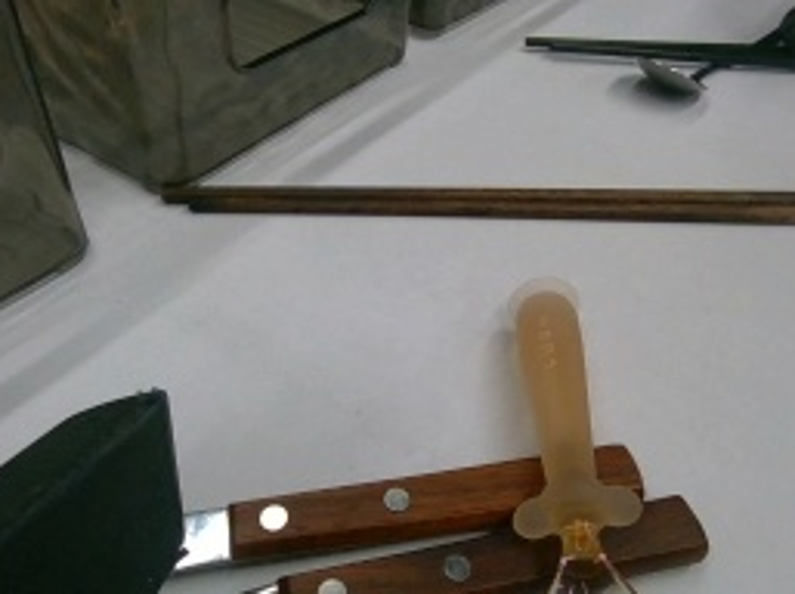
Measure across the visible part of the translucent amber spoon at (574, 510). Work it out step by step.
Physical span ≈ 2.7 cm
Edges: (514, 514), (637, 507)
Apparent span = sqrt((637 - 514)^2 + (514 - 507)^2) = 123 px
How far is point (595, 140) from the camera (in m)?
0.289
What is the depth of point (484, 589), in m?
0.143
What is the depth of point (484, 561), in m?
0.146
